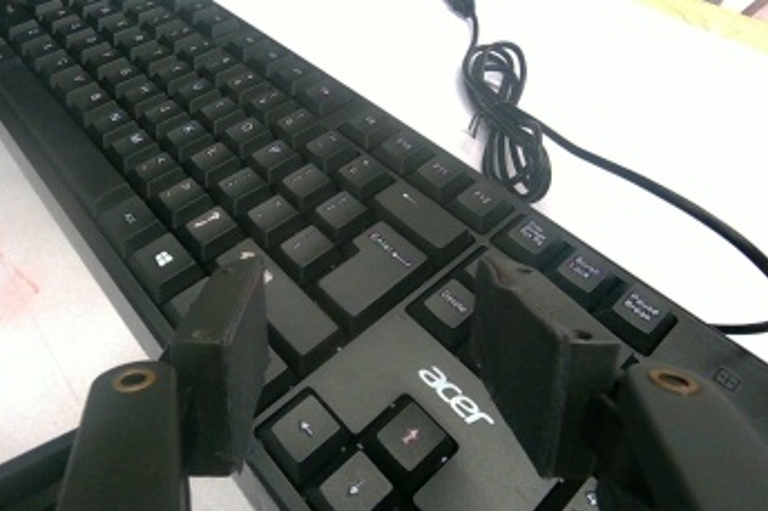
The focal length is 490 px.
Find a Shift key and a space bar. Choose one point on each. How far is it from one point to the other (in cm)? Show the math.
Shift key: pixel (371, 282), depth ~ 15.0 cm
Space bar: pixel (99, 186), depth ~ 17.9 cm
Difference in the image plane ~ 10.4 cm
Depth difference = 17.9 - 15.0 = 2.9 cm
Total distance = sqrt(difference in the image plane**2 + depth difference**2) = sqrt(10.4**2 + 2.9**2) = 10.8 cm
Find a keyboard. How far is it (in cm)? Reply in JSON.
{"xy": [215, 159], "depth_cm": 18.4}
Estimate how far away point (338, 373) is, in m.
0.136
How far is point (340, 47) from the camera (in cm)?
27.6
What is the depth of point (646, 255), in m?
0.188
